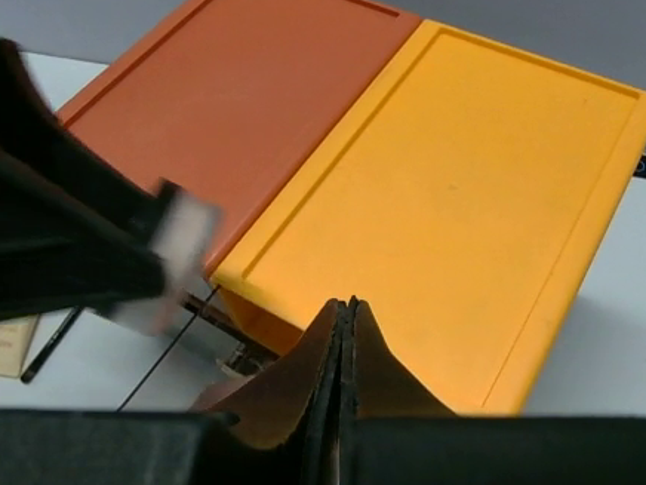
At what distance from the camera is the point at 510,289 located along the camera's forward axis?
0.28 m

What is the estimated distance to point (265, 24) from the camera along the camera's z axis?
0.41 metres

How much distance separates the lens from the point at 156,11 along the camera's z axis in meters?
0.68

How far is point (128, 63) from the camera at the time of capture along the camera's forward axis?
39.8 cm

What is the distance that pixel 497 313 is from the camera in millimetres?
269

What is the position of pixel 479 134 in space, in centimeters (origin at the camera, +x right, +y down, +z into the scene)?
(9.1, -6.3, 33.1)

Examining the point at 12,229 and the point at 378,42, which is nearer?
the point at 12,229

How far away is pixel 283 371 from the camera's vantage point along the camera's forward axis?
9.8 centimetres

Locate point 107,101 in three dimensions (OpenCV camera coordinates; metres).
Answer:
(-0.137, -0.090, 0.384)

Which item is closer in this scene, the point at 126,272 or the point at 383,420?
the point at 383,420

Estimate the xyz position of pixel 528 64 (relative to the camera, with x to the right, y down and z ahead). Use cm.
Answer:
(12.9, -11.2, 35.6)

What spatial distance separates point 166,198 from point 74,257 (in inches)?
1.65

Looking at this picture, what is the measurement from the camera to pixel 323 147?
338mm

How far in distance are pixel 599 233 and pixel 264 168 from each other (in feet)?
0.61

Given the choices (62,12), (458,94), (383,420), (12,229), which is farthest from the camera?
(62,12)

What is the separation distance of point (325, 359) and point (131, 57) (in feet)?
1.16

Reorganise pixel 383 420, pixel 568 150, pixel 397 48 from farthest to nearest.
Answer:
pixel 397 48 > pixel 568 150 > pixel 383 420

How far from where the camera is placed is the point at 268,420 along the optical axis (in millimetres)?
76

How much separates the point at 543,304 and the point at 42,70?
0.75 meters

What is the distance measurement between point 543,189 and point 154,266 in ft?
0.67

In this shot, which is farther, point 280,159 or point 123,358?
point 123,358

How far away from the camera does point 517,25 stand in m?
0.54

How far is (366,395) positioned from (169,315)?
153mm
